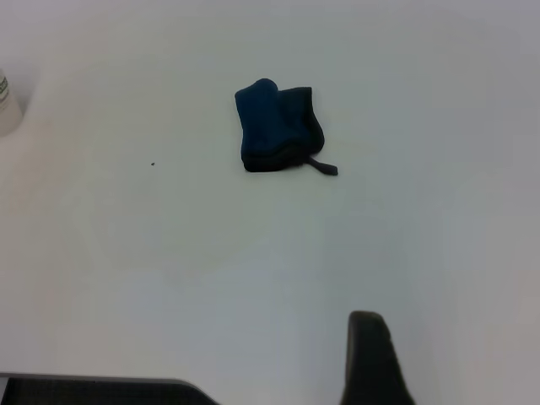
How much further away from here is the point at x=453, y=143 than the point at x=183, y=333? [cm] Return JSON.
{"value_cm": 9}
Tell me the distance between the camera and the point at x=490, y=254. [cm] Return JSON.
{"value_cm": 51}
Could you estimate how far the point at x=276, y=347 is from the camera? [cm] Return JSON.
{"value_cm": 47}
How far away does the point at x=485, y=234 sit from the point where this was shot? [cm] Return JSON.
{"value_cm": 52}
